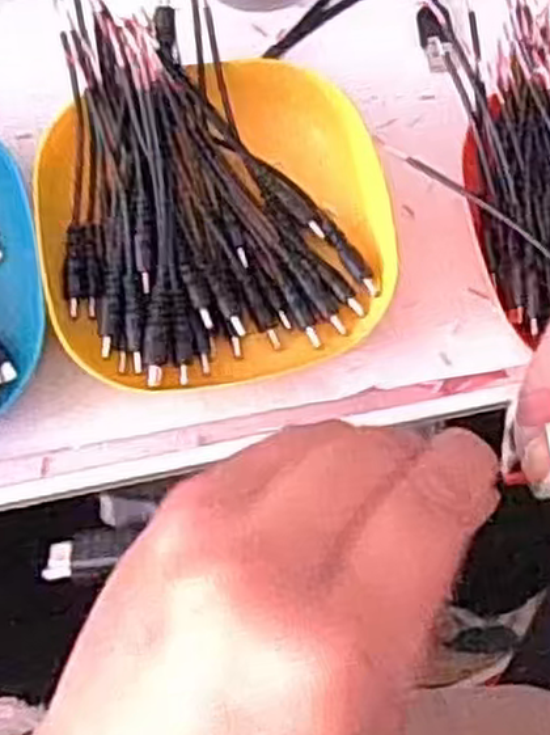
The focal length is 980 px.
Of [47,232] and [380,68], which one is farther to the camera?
[380,68]

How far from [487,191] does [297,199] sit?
0.258ft

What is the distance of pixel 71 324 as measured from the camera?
15.26 inches

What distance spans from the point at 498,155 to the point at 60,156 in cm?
18.0

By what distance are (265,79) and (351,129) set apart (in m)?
0.04

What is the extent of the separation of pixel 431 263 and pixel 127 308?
133 millimetres

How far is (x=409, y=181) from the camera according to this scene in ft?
1.41

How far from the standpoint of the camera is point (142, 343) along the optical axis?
1.241 ft

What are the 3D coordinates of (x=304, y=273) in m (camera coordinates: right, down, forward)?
(0.012, -0.039, 0.398)

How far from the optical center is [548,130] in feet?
1.27

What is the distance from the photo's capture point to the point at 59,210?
39.5 cm

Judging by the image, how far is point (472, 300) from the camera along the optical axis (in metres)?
0.41

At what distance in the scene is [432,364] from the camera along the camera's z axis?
404 mm

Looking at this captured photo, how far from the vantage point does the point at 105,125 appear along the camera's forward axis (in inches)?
15.59

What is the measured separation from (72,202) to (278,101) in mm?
96

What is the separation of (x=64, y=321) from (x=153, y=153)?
76 millimetres

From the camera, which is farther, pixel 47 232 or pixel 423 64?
pixel 423 64

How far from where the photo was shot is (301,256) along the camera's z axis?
40.0 cm

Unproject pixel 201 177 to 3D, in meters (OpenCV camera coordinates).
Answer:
(-0.030, -0.078, 0.398)

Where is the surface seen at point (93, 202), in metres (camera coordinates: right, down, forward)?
(-0.074, -0.067, 0.397)
